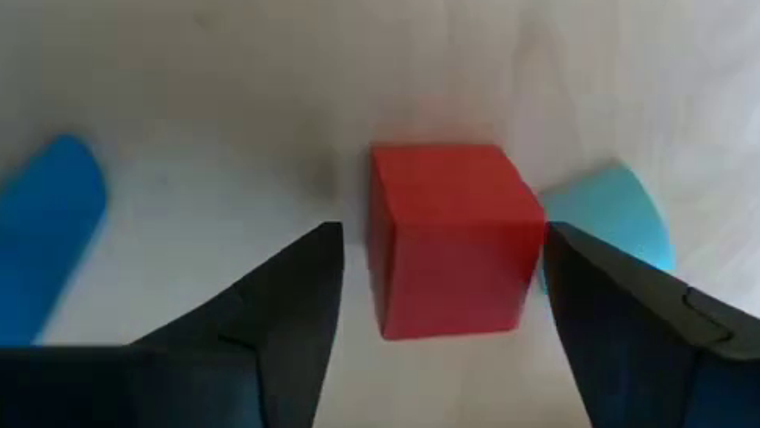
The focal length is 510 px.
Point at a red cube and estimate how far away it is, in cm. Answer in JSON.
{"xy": [452, 237], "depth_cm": 9.2}
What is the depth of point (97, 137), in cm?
10.0
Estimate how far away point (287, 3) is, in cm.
9.4
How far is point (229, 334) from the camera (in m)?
0.060
